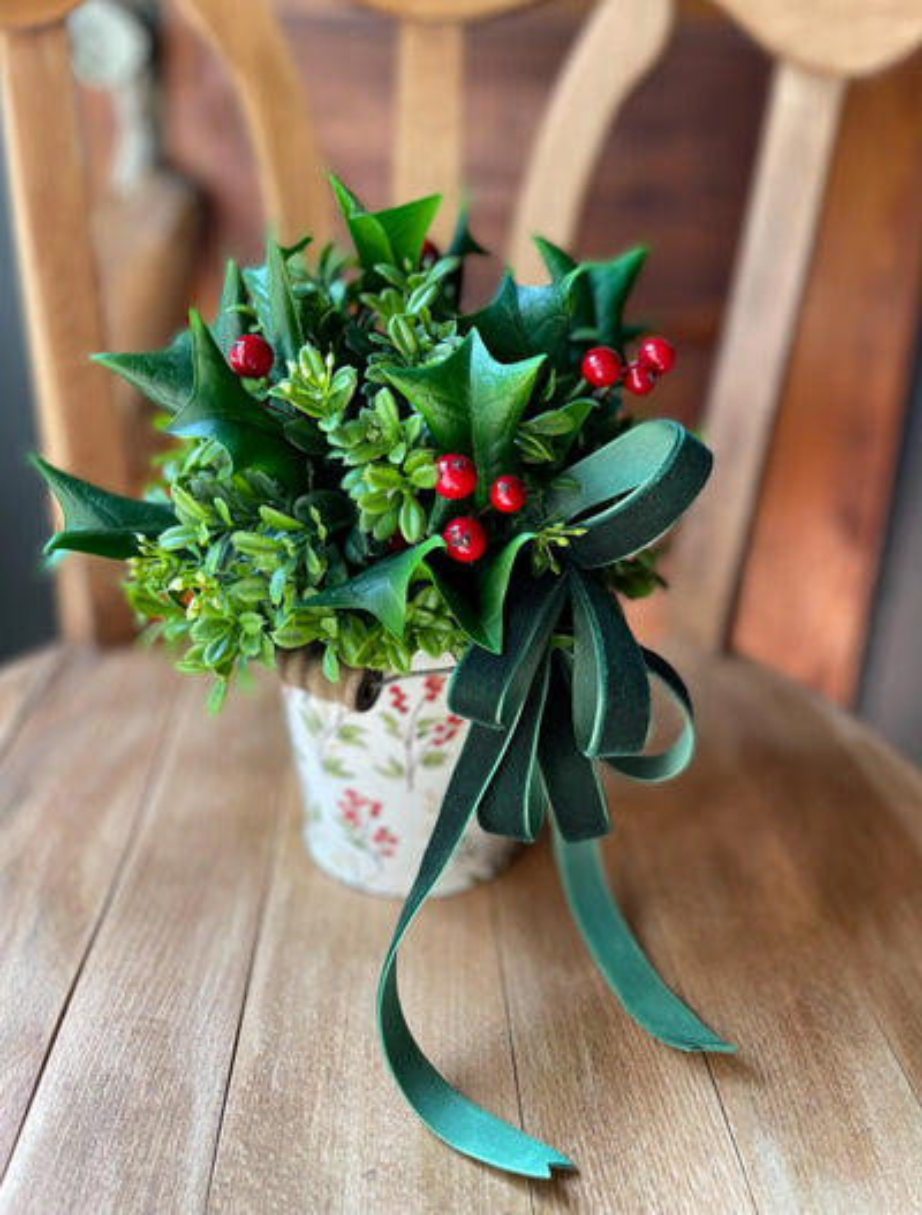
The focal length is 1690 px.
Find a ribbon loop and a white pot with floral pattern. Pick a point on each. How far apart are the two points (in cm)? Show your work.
Ribbon loop: at (570, 764), depth: about 53.4 cm
White pot with floral pattern: at (386, 785), depth: about 57.9 cm
Difference in the image plane: about 6.1 cm
Depth difference = 57.9 - 53.4 = 4.5 cm
Total distance = sqrt(difference in the image plane^2 + depth difference^2) = sqrt(6.1^2 + 4.5^2) = 7.6 cm
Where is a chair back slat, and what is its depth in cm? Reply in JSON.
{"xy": [754, 344], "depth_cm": 75.3}
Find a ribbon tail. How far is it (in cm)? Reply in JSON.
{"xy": [393, 1022], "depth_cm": 51.8}
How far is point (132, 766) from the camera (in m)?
0.67
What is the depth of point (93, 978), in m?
0.55
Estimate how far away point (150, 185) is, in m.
0.93
